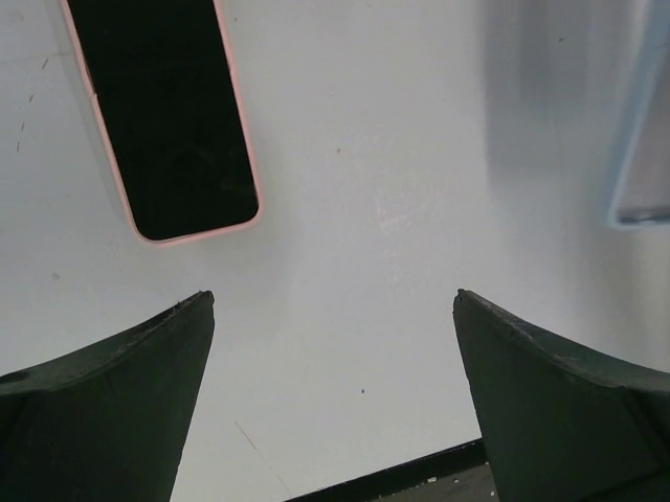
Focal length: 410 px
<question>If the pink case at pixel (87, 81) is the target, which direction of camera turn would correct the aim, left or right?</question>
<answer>left</answer>
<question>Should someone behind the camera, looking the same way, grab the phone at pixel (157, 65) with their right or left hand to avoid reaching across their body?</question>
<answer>left</answer>
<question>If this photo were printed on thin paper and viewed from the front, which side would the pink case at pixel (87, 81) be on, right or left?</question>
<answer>left</answer>
